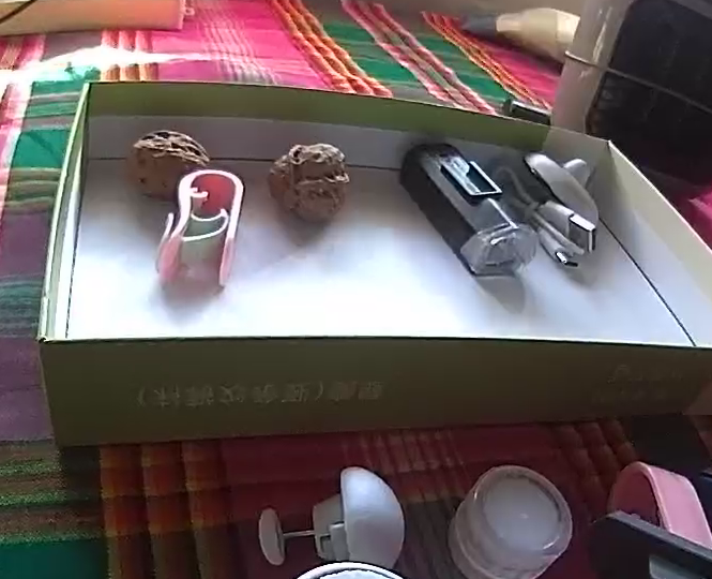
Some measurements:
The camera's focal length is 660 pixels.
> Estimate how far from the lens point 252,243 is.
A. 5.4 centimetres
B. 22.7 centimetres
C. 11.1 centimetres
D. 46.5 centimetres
B. 22.7 centimetres
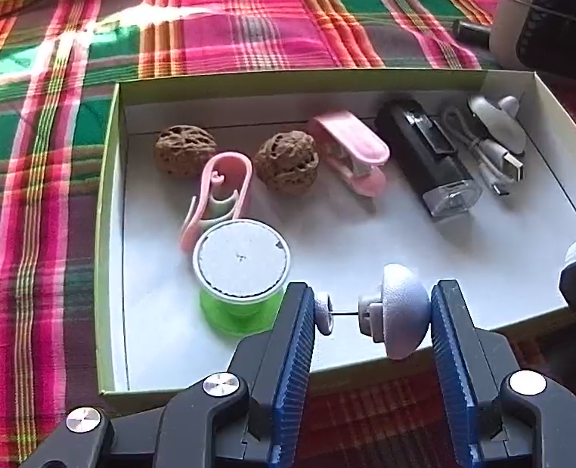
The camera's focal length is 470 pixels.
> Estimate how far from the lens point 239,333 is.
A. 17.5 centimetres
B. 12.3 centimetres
A. 17.5 centimetres
